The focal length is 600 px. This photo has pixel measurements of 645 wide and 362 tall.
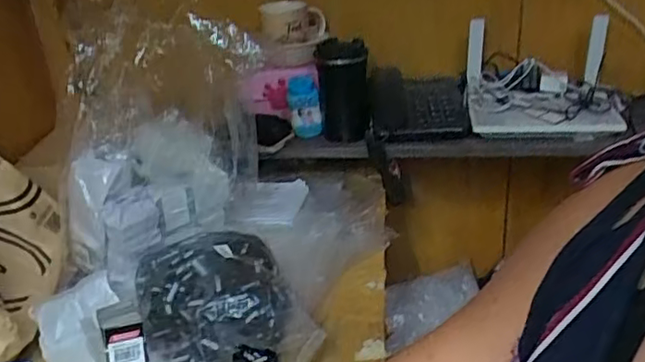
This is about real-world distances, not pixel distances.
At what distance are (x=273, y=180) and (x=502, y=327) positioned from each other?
0.69m

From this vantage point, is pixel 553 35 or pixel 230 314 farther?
pixel 553 35

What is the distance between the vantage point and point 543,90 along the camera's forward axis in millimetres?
1007

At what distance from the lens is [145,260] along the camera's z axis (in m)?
0.73

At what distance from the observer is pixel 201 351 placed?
2.014ft

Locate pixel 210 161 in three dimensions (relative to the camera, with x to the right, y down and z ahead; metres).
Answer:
(-0.147, -0.026, 0.785)

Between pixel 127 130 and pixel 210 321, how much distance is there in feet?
0.80

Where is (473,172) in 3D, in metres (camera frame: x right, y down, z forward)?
(0.302, -0.018, 1.196)

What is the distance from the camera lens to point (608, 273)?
234mm

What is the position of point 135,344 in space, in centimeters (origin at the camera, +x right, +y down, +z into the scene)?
(-19.4, 17.0, 62.0)

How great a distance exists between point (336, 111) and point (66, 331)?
0.51 metres

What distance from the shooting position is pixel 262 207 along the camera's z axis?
0.89m

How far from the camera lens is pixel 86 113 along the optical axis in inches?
26.83

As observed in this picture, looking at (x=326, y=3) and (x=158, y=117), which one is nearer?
(x=158, y=117)

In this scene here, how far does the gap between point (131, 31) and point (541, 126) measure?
62.8 centimetres

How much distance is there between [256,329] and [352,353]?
0.341 ft

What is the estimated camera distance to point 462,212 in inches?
47.84

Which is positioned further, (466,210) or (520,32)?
(466,210)

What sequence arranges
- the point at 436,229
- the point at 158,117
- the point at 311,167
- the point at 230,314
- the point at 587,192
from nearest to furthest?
the point at 587,192
the point at 230,314
the point at 158,117
the point at 311,167
the point at 436,229

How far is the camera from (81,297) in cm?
68.1

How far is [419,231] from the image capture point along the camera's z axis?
1183 mm

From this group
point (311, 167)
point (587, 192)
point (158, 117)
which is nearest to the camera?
point (587, 192)

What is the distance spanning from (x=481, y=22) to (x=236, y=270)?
624 millimetres
